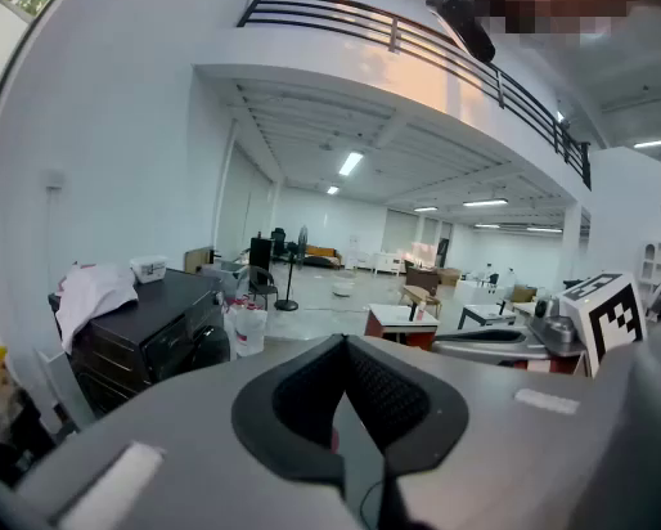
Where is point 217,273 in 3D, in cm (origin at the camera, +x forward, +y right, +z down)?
(201.3, -124.8, 11.3)

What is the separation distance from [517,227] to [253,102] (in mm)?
7004

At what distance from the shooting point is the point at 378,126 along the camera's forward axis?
6.778ft

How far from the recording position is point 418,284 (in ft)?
14.839

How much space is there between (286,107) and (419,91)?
1.630 metres

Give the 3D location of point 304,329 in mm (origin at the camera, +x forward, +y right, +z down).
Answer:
(2649, -367, 904)

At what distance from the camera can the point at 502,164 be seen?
6.558 feet

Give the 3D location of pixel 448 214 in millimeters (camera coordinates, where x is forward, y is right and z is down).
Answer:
(4673, 3256, -1357)

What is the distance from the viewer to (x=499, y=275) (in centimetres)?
481.5

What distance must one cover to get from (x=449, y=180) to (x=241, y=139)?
3.915 metres

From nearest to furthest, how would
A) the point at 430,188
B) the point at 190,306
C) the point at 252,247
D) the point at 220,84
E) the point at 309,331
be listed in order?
the point at 190,306
the point at 220,84
the point at 309,331
the point at 252,247
the point at 430,188

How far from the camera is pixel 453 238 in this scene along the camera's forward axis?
4831 mm

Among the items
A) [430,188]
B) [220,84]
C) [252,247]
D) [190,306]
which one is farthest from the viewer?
[430,188]

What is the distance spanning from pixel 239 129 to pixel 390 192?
3734mm

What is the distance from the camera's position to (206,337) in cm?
70.0

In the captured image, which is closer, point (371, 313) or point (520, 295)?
point (371, 313)

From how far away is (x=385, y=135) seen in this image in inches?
79.40

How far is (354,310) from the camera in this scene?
3.468 m

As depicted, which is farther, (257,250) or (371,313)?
(257,250)

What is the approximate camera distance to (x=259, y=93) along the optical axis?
5.457 ft

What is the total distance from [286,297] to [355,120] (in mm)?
2922

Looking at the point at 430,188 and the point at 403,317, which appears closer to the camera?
the point at 403,317

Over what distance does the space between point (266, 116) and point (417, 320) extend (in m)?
3.137
